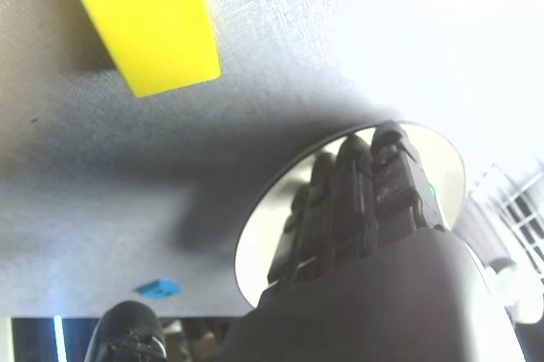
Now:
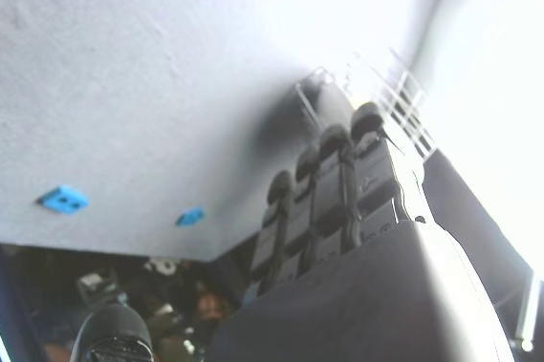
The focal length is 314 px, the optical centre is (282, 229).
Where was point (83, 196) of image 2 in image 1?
[177, 285]
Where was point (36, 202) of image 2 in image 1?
[134, 291]
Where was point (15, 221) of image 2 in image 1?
[109, 303]
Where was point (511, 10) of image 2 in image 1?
out of view
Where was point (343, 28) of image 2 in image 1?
[490, 143]
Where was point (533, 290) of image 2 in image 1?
out of view
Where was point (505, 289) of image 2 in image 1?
out of view
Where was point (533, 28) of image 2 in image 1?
out of view
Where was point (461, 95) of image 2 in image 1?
out of view
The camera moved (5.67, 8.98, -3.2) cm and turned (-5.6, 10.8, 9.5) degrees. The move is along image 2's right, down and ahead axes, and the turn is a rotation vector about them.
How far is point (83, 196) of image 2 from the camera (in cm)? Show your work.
Same point in image 1: (177, 285)
Lens distortion: small
Without the rotation = (177, 285) rotated by (5.6, -10.8, -9.5) degrees = (118, 280)
Disparity in y = 280 - 196 = 84 px
Pixels from centre = 280 - 229 = 51 px
Depth = (focal length * move down - pixels from centre * move ahead) / disparity = (314 * 8.98 - 51 * (-3.2)) / 84 = (2819.72 - (-163.2)) / 84 = 2982.92 / 84 = 35.5 cm
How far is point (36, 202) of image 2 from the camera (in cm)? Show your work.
Same point in image 1: (134, 291)
Lens distortion: small
Without the rotation = (134, 291) rotated by (5.6, -10.8, -9.5) degrees = (69, 296)
Disparity in y = 296 - 202 = 94 px
Pixels from centre = 296 - 229 = 67 px
Depth = (focal length * move down - pixels from centre * move ahead) / disparity = (314 * 8.98 - 67 * (-3.2)) / 94 = (2819.72 - (-214.4)) / 94 = 3034.12 / 94 = 32.3 cm
